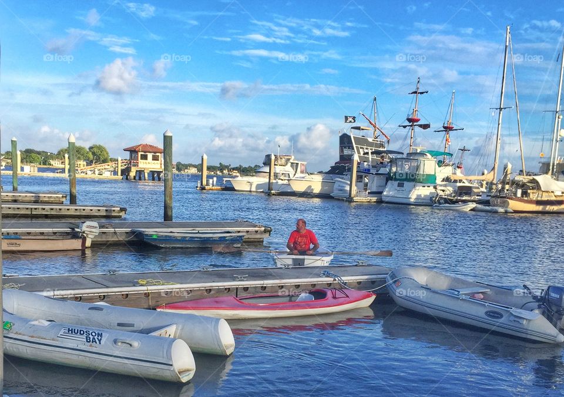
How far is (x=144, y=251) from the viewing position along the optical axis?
68.0 ft

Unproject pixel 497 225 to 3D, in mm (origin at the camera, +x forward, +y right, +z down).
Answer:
(40812, 18737, 2326)

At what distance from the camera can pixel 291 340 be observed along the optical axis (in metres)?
10.4

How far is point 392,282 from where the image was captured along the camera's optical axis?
1321 centimetres

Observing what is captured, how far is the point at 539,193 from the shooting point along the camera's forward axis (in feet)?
189

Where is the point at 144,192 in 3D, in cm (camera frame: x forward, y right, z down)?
(6322, -1857, -75)

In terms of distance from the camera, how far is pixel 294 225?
33.0 metres

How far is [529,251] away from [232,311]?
21263 mm

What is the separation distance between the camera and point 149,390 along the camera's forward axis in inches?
302

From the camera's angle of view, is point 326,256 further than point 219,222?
No

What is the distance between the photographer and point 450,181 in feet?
216

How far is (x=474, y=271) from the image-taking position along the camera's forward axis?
64.8 ft

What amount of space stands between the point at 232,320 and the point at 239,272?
2.24 m

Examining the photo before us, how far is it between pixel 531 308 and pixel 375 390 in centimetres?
564

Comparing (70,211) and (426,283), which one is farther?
(70,211)

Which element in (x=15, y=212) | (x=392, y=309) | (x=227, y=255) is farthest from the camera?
(x=15, y=212)

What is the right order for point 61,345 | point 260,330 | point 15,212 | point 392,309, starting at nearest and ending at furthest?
point 61,345, point 260,330, point 392,309, point 15,212

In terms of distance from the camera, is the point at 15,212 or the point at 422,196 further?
the point at 422,196

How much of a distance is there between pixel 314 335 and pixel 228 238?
37.0ft

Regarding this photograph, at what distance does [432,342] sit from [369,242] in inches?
642

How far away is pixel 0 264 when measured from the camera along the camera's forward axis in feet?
13.2

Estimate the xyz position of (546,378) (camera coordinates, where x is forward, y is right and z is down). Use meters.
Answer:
(9.10, 5.12, 3.49)

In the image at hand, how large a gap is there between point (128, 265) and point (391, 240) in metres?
16.4
